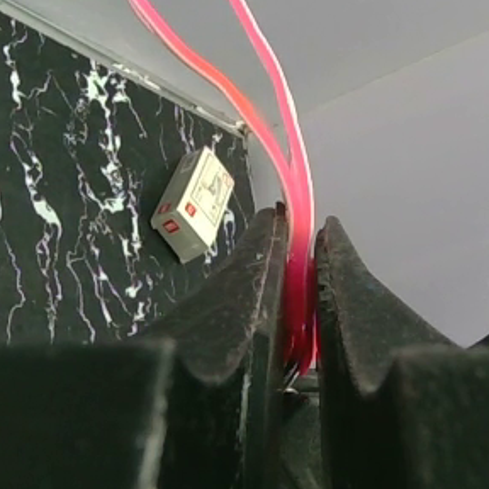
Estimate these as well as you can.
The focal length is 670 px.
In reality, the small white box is 6.2 centimeters wide.
